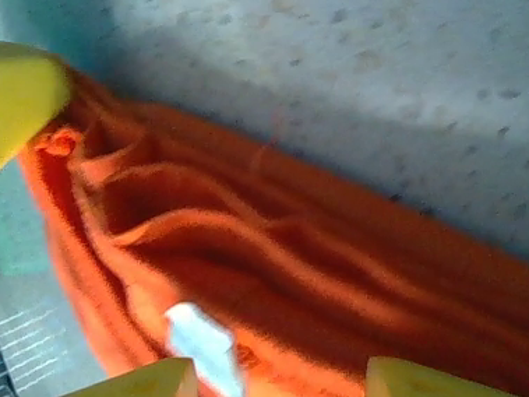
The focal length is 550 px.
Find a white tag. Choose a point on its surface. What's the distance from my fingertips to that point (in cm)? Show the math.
Where the fingertips would meet: pixel (281, 385), depth ≈ 9.3 cm
White tag: pixel (197, 337), depth ≈ 12.8 cm
Forward = object depth - fingertip depth = 12.8 - 9.3 = 3.5 cm
Right of the fingertips ≈ -1.9 cm
Down from the fingertips ≈ 0.2 cm
Straight-line distance = √(forward² + right² + down²) = √(3.5² + (-1.9)² + 0.2²) = 4.0 cm
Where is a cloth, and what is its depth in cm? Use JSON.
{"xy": [169, 210], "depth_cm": 14.7}
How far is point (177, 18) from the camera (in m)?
0.158
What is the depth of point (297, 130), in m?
0.135
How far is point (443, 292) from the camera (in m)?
0.103
